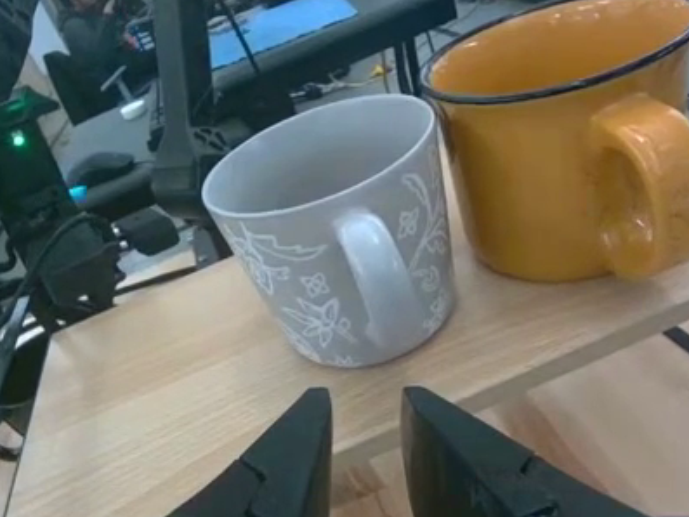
- Is a rightward move in the image the correct choice for getting from the glossy yellow-orange mug at (554, 87) to the white mug at (365, 255)?
A. no
B. yes
- A
- Sorting the glossy yellow-orange mug at (554, 87) and the white mug at (365, 255) by pixel row counted from the top, smallest first, which ends up first in the list: the glossy yellow-orange mug at (554, 87) or the white mug at (365, 255)?
A. the glossy yellow-orange mug
B. the white mug
- A
- If the glossy yellow-orange mug at (554, 87) and the white mug at (365, 255) traded places, would the white mug at (365, 255) then be on the left or right of the glossy yellow-orange mug at (554, 87) in the photo?
A. left
B. right
- B
- Using the usual image convention with the origin at the top-left corner, which has a smaller row index: the glossy yellow-orange mug at (554, 87) or the white mug at (365, 255)?
A. the white mug
B. the glossy yellow-orange mug
- B
